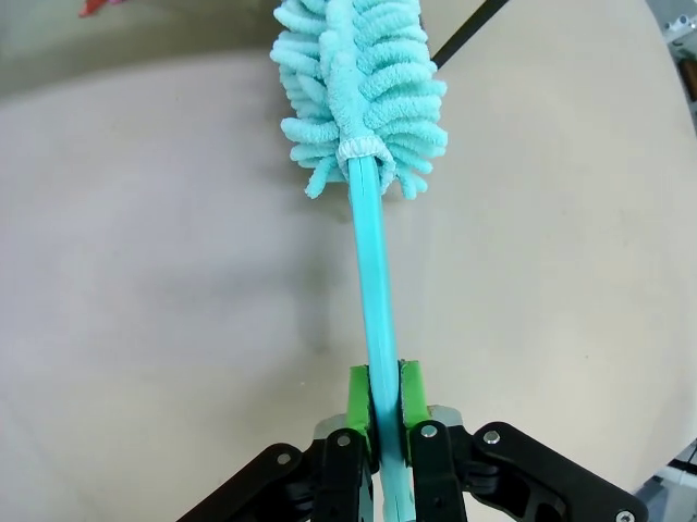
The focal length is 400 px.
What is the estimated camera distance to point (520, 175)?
256 millimetres

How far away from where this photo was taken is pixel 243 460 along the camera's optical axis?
0.665ft

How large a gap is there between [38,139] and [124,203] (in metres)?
0.075

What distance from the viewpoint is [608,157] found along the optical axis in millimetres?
286

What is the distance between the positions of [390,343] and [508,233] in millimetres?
163

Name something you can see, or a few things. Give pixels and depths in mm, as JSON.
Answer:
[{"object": "teal fluffy duster", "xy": [359, 87], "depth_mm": 126}]

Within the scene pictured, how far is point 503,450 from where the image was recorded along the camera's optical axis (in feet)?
0.293

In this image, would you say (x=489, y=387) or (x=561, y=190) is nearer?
(x=489, y=387)

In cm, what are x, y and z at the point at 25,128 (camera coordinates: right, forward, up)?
(-19.6, 16.7, 8.3)

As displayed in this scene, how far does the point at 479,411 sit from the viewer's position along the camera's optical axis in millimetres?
245

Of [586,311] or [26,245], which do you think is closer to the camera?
[26,245]

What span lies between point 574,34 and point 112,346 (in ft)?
1.440

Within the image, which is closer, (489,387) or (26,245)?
(26,245)

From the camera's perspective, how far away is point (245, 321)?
0.205 meters

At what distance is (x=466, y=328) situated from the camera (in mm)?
242

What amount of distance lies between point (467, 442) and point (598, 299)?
24.6 centimetres

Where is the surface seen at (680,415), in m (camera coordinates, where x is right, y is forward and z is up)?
(0.396, 0.335, -0.180)

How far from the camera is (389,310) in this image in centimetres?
12.7
